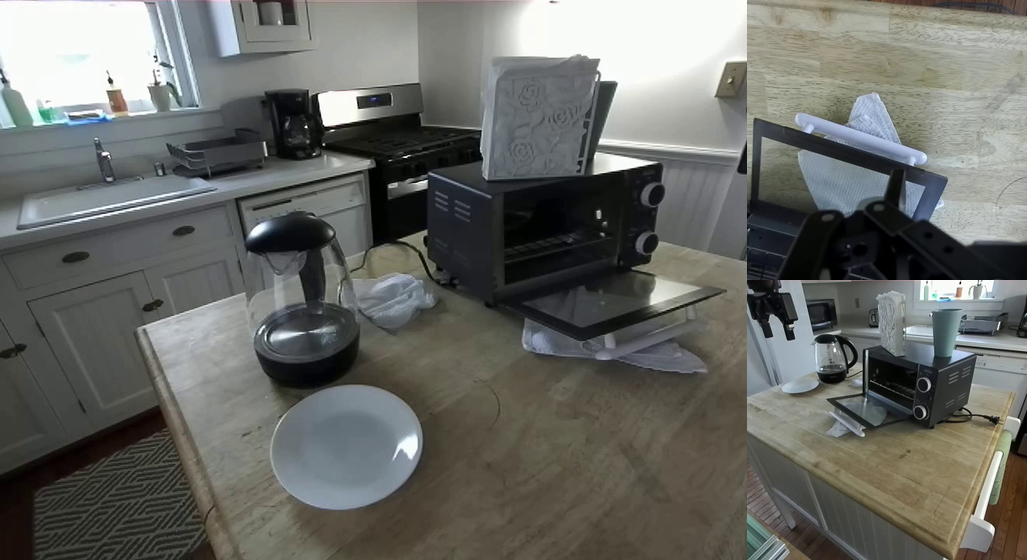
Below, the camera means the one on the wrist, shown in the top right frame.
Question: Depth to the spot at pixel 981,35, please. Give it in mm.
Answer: Its depth is about 392 millimetres.

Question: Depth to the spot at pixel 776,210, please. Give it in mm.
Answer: The depth is 496 millimetres.

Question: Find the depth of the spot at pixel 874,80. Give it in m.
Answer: It's roughly 0.436 metres from the lens.

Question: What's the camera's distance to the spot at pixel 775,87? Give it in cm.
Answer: Depth: 46.0 centimetres.

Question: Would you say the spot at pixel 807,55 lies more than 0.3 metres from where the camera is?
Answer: Yes

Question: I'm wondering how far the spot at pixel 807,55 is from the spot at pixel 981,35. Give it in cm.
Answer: Roughly 25.2 centimetres.

